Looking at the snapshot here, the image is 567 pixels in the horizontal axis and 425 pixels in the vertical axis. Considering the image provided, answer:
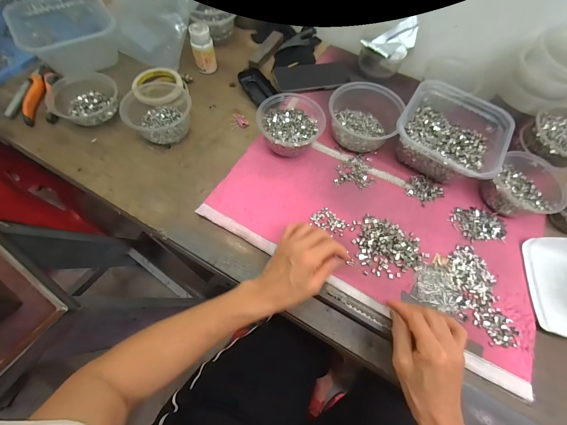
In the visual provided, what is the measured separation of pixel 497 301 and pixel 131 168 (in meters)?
0.628

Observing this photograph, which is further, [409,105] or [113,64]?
[113,64]

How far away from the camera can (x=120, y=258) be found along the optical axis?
955 mm

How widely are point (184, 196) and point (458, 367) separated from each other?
43.6cm

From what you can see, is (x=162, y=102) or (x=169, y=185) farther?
(x=162, y=102)

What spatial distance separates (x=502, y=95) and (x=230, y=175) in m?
0.543

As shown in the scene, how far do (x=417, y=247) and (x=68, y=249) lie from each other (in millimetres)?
876

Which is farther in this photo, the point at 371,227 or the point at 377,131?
the point at 377,131

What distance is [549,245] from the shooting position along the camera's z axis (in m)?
0.413

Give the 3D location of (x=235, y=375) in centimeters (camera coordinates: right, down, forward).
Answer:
(-9.2, 31.3, 48.9)

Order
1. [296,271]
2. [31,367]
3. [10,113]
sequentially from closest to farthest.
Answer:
[296,271] → [31,367] → [10,113]

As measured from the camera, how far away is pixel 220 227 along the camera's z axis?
0.410 m

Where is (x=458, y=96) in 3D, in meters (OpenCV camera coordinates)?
(0.322, -0.214, 0.470)

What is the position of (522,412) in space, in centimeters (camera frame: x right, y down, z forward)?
(31.0, 25.9, 33.1)

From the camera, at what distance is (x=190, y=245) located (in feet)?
1.307

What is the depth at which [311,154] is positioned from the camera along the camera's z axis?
476 millimetres

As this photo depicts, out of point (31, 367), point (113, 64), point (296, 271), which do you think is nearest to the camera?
point (296, 271)

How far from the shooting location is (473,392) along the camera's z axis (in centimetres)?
33.2

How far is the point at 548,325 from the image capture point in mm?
364

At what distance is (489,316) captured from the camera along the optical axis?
368 millimetres

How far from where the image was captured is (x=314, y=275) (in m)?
0.328

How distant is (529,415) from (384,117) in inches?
19.38

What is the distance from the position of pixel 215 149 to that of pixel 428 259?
414mm
